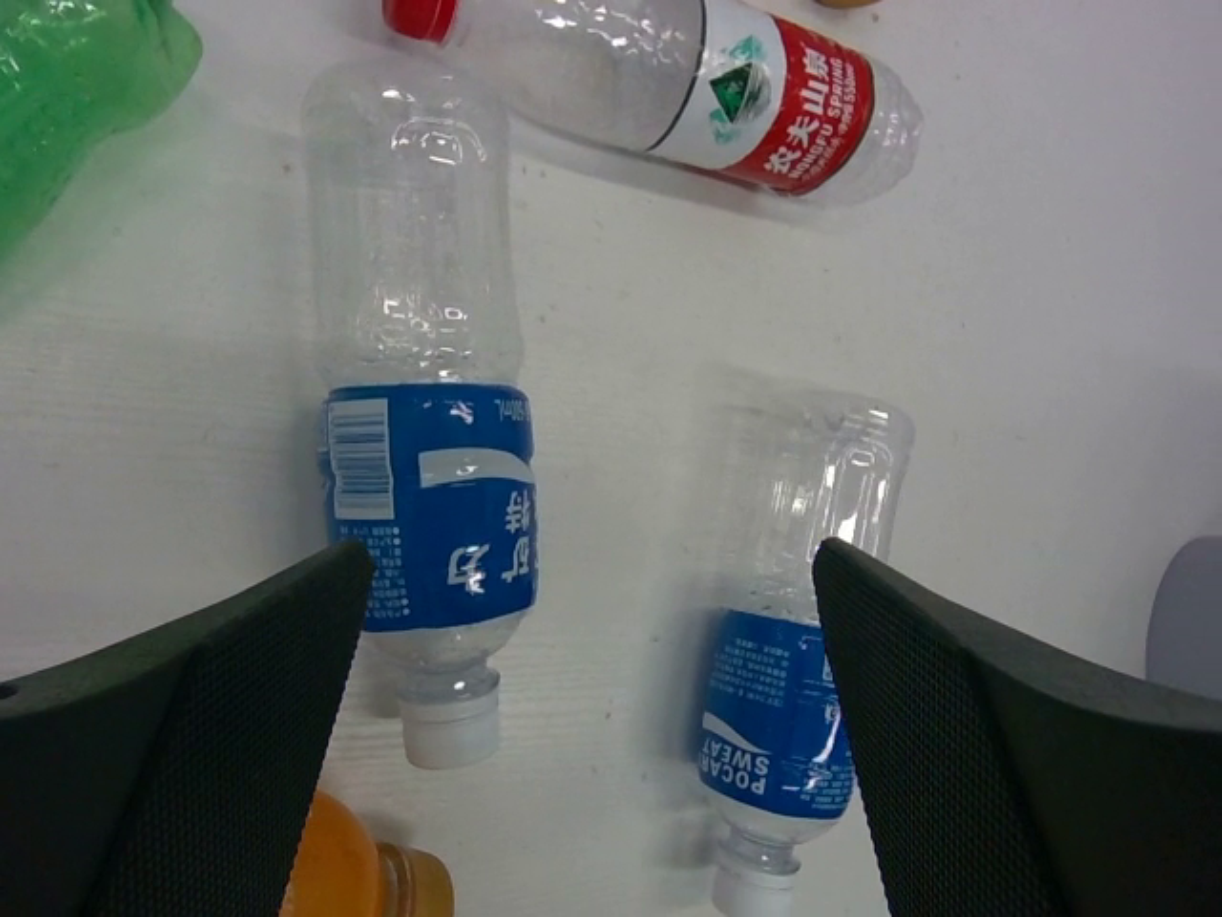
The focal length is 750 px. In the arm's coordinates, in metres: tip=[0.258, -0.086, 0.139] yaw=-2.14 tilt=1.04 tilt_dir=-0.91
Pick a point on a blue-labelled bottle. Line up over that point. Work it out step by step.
Blue-labelled bottle: pixel (430, 514)
Going straight down, the gripper lands at: (466, 574)
Gap right in the image ≈ -0.010 m
Gap up in the image ≈ 0.016 m
Image right, in the arm's axes = (cos(yaw), sin(yaw)) = (cos(-2.14), sin(-2.14)) = (-0.539, -0.842)
Image up, in the arm's axes = (-sin(yaw), cos(yaw)) = (0.842, -0.539)
Move = gap right × image right + gap up × image up = -0.010 × (-0.539, -0.842) + 0.016 × (0.842, -0.539) = (0.019, 0.000) m
Target = tip + move = (0.258, -0.086) + (0.019, 0.000) = (0.277, -0.086) m
Distance to move = √(0.019² + 0.000²) = 0.019 m
Already lined up (within 0.02 m)? 0.019 < 0.02, so yes
